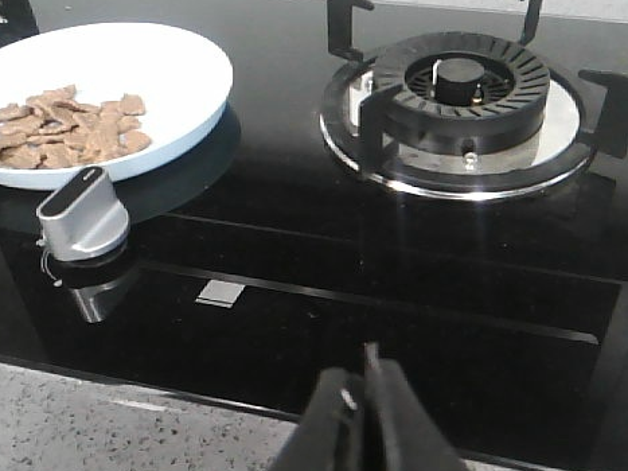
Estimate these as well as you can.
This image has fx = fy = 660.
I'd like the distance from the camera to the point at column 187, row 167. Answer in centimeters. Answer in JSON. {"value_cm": 40.2}
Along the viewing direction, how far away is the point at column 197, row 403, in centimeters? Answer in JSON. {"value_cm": 28.5}
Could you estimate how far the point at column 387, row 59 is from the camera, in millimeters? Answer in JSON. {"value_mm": 432}
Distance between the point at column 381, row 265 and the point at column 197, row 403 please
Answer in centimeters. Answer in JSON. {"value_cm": 11.1}
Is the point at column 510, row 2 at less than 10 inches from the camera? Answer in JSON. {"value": false}
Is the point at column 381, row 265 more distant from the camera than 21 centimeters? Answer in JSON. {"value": true}
